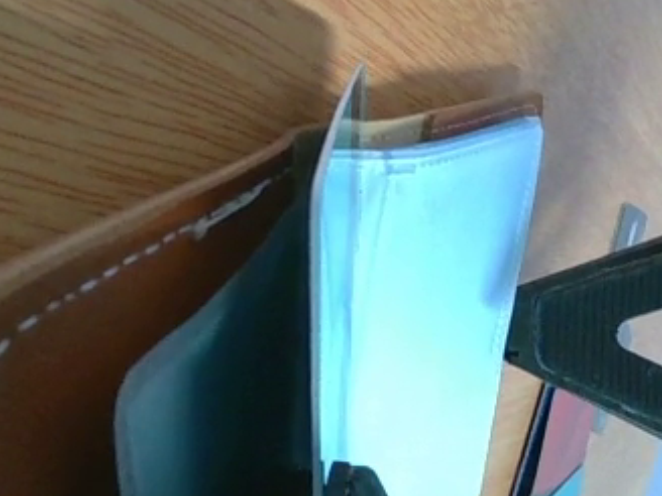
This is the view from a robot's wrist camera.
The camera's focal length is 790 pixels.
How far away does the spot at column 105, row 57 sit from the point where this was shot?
approx. 0.078 m
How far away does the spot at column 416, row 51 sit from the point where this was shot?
approx. 0.134 m
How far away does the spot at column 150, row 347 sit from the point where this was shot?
approx. 0.086 m
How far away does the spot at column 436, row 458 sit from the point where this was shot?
approx. 0.161 m
